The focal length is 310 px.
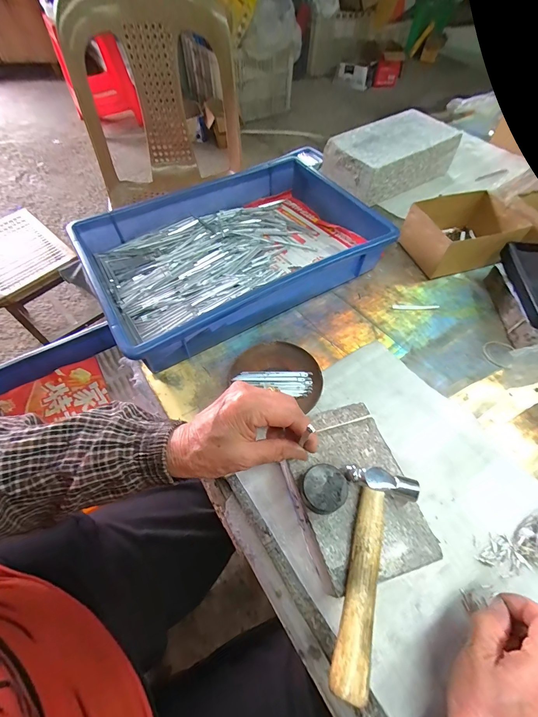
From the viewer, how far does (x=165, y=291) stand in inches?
18.33

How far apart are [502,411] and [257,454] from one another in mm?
332

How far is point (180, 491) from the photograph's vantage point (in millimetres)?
401

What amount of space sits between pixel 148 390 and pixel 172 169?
78.6cm

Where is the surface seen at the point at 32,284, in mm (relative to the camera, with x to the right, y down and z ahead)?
(-637, -200, 837)

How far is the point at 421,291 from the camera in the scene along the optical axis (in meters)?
0.503

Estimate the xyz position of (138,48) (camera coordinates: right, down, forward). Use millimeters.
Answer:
(-306, -729, 731)

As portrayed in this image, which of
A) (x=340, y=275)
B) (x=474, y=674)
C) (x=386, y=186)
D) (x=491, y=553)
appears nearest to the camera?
(x=474, y=674)

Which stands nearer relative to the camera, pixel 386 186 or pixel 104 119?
pixel 386 186

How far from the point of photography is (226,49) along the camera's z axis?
756mm

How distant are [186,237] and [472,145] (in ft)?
2.413

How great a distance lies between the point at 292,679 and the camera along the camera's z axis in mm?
328

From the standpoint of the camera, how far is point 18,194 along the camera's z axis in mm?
1558

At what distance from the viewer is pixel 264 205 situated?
0.613 metres

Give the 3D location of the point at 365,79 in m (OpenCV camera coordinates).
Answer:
(0.671, -1.944, 2.171)

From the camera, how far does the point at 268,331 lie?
0.461 meters

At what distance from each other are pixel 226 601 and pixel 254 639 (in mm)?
461

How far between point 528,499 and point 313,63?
2.722m

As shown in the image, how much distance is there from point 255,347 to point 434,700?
371 mm

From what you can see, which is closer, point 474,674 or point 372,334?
point 474,674

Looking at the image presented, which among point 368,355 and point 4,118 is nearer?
point 368,355

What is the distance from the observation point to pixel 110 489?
0.824 ft

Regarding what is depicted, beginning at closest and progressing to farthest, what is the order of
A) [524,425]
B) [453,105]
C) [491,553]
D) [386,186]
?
[491,553] < [524,425] < [386,186] < [453,105]
